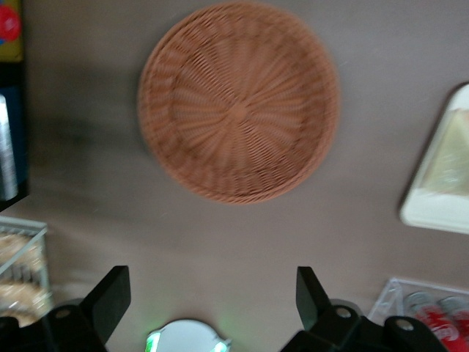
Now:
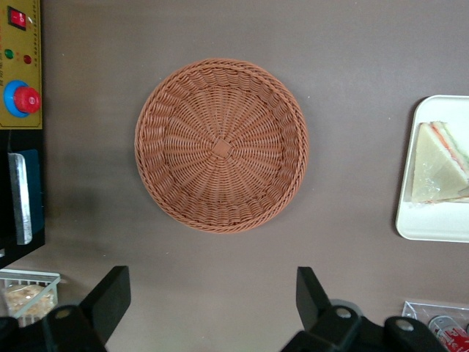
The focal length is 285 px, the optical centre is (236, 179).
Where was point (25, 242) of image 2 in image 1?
[7, 197]
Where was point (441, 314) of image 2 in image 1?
[421, 290]
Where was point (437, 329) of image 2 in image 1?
[414, 304]
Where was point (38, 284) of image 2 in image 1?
[23, 233]
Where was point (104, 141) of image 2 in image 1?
[100, 85]
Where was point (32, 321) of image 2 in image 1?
[17, 269]
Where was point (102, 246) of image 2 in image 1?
[94, 201]
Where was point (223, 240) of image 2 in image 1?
[226, 207]
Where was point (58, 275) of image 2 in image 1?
[44, 225]
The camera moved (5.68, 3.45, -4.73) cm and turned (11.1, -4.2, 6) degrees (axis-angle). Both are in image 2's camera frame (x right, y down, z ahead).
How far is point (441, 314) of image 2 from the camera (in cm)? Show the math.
Match in image 1: (421, 290)
Lens distortion: small
Without the rotation = (421, 290) rotated by (-11.1, 4.2, -6) degrees = (489, 343)
Disparity in x = 489 - 441 = 48 px
Pixels from centre = 489 - 236 = 253 px
Depth = (focal length × move right - pixels from centre × move ahead) / disparity = (285 × 5.68 - 253 × (-4.73)) / 48 = (1618.8 - (-1196.69)) / 48 = 2815.49 / 48 = 58.7 cm
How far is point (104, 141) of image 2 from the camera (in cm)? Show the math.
Match in image 1: (100, 85)
Lens distortion: small
Without the rotation = (100, 85) rotated by (-11.1, 4.2, -6) degrees = (124, 158)
Disparity in x = 124 - 104 = 20 px
Pixels from centre = 124 - 236 = -112 px
Depth = (focal length × move right - pixels from centre × move ahead) / disparity = (285 × 5.68 - (-112) × (-4.73)) / 20 = (1618.8 - 529.76) / 20 = 1089.04 / 20 = 54.5 cm
